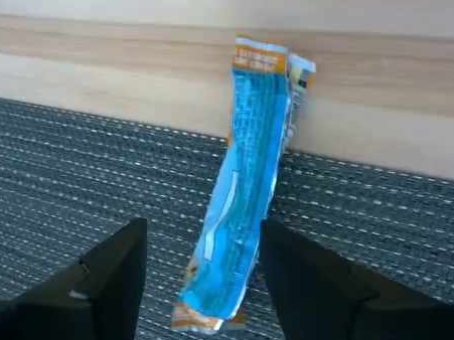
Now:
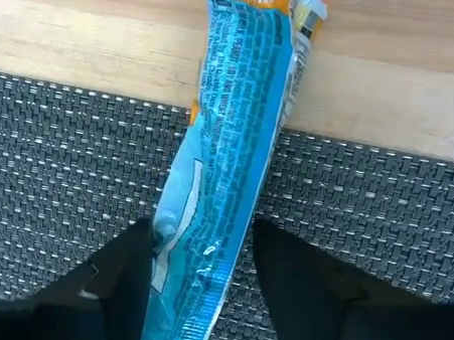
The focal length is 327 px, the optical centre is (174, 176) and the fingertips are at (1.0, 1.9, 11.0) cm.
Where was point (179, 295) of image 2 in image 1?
[224, 258]
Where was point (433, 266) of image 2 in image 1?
[430, 257]
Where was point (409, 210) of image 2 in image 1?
[408, 214]
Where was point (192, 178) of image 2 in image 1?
[231, 183]
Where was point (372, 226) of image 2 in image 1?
[380, 226]
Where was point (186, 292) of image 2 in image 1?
[228, 255]
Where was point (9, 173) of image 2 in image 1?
[116, 185]
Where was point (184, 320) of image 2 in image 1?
[229, 274]
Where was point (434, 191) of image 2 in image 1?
[427, 200]
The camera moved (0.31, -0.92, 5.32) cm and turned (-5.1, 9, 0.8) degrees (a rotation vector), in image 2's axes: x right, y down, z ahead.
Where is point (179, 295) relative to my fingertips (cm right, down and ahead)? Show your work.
Match in image 1: (224, 258)
Lens distortion: small
Without the rotation = (224, 258) rotated by (5.1, -9, -0.8) degrees = (173, 227)
Shift in y = 227 - 295 = -68 px
Pixels from centre = 227 - 176 = 51 px
Depth = (focal length * move down - pixels from centre * move ahead) / shift = (327 * (-0.92) - 51 * 5.32) / (-68) = (-300.84 - 271.32) / (-68) = -572.16 / (-68) = 8.4 cm
Right of the camera = (x - centre x) * depth / focal length = (179 - 174) * 8.4 / 327 = 0.1 cm
Down from the camera = (y - centre y) * depth / focal length = (295 - 176) * 8.4 / 327 = 3.1 cm
From the fingertips = (right, down, depth) - fingertips = (0.1, 3.1, 8.4) - (1.0, 1.9, 11.0) = (-0.9, 1.2, -2.6) cm
Between the fingers? maybe
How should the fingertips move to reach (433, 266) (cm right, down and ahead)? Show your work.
Match in image 1: (430, 257)
Lens distortion: small
Without the rotation = (430, 257) rotated by (5.1, -9, -0.8) degrees = (353, 217)
Shift in x = 353 - 433 = -80 px
Pixels from centre = 353 - 174 = 179 px
Depth = (focal length * move right - pixels from centre * move ahead) / shift = (327 * 0.31 - 179 * 5.32) / (-80) = (101.37 - 952.28) / (-80) = -850.91 / (-80) = 10.6 cm
Right of the camera = (x - centre x) * depth / focal length = (433 - 174) * 10.6 / 327 = 8.4 cm
Down from the camera = (y - centre y) * depth / focal length = (266 - 176) * 10.6 / 327 = 2.9 cm
From the fingertips = (right, down, depth) - fingertips = (8.4, 2.9, 10.6) - (1.0, 1.9, 11.0) = (7.4, 1.0, -0.4) cm
Between the fingers? no
